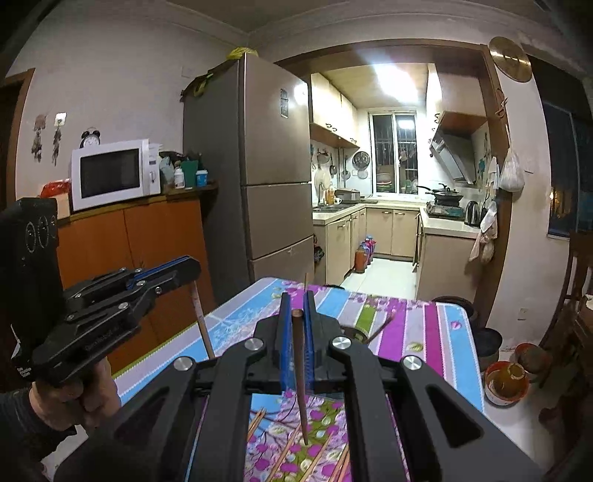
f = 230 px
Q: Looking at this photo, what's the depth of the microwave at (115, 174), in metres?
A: Its depth is about 0.636 m.
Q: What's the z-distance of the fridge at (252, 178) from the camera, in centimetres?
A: 98.3 cm.
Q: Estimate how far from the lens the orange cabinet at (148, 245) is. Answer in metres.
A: I'd estimate 0.823 m.
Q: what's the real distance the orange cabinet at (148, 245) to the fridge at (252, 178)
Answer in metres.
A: I get 0.551 m.
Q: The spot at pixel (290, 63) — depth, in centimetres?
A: About 133.6 cm.
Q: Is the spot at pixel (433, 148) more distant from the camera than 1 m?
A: yep
